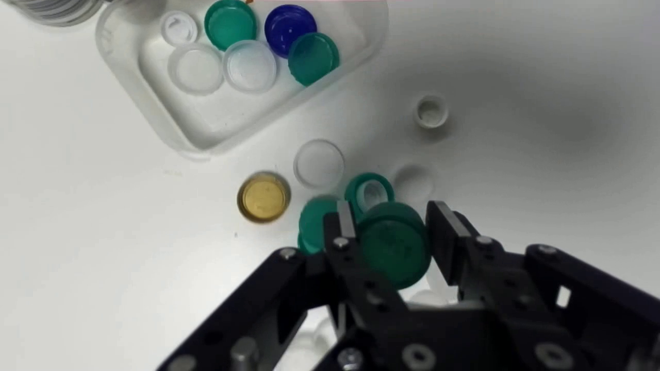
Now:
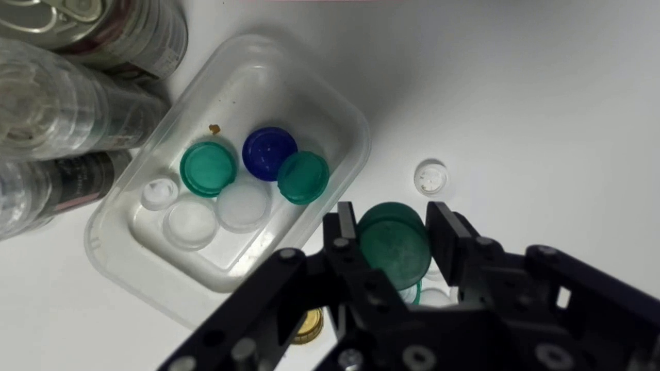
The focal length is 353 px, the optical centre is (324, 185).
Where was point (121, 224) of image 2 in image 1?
[132, 51]
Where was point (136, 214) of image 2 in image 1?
[150, 46]
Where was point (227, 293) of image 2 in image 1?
[203, 151]
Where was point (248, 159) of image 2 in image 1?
[269, 34]
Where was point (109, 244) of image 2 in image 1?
[115, 64]
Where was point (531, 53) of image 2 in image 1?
[547, 35]
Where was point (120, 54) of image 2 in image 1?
out of view
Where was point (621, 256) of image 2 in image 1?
[593, 257]
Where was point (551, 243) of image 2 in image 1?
[527, 218]
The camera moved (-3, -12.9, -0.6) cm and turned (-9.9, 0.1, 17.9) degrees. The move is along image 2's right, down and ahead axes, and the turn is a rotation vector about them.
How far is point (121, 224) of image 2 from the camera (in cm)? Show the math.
Same point in image 1: (132, 51)
Lens distortion: small
Corrected for the turn = (132, 51) rotated by (9.9, -0.1, -17.9) degrees = (74, 50)
Parallax in y = 50 − 224 = -174 px
Pixels from centre = 50 − 185 = -135 px
Depth = (focal length × move down − pixels from centre × move ahead) ÷ parallax = (353 × (-12.9) − (-135) × (-0.6)) ÷ (-174) = (-4553.7 − 81) ÷ (-174) = -4634.7 ÷ (-174) = 26.6 cm
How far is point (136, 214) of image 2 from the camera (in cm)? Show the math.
Same point in image 1: (150, 46)
Lens distortion: small
Corrected for the turn = (150, 46) rotated by (9.9, -0.1, -17.9) degrees = (90, 38)
Parallax in y = 38 − 214 = -176 px
Pixels from centre = 38 − 185 = -147 px
Depth = (focal length × move down − pixels from centre × move ahead) ÷ parallax = (353 × (-12.9) − (-147) × (-0.6)) ÷ (-176) = (-4553.7 − 88.2) ÷ (-176) = -4641.9 ÷ (-176) = 26.4 cm
